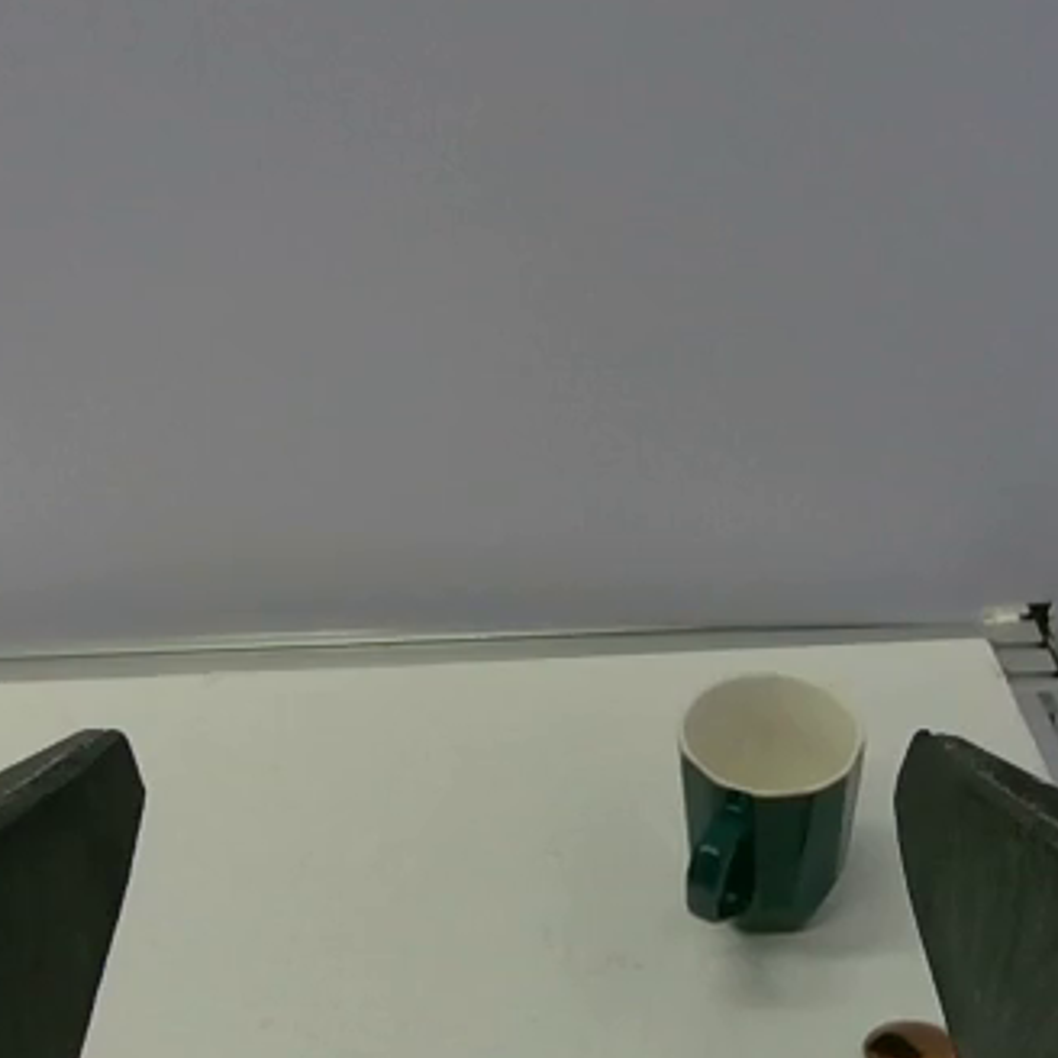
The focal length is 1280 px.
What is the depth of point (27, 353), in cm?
73.6
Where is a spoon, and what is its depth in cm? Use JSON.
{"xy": [911, 1053], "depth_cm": 55.6}
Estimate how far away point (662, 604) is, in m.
0.837
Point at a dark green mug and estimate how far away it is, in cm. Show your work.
Position in the image: (766, 746)
Endpoints: (772, 675), (772, 930)
Span in pixels = 930 - 675 = 255 px
Actual span ≈ 12.1 cm
Distance = focal length * actual span / span in pixels = 1280 * 12.1 / 255 = 60.7 cm
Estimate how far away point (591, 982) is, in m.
0.602
